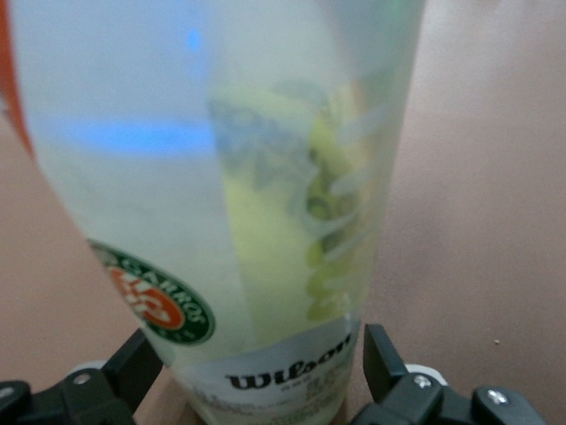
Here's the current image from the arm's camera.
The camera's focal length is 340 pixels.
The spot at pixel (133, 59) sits 0.06 m from the camera.
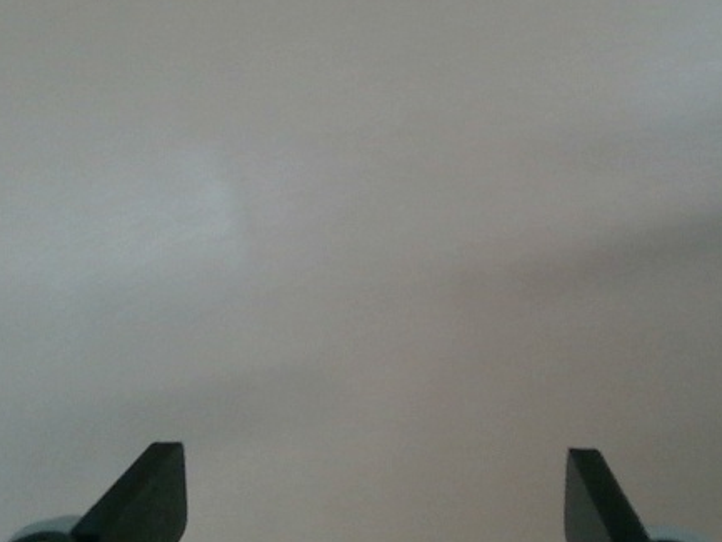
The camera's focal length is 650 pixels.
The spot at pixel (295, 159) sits 0.42 m from the camera.
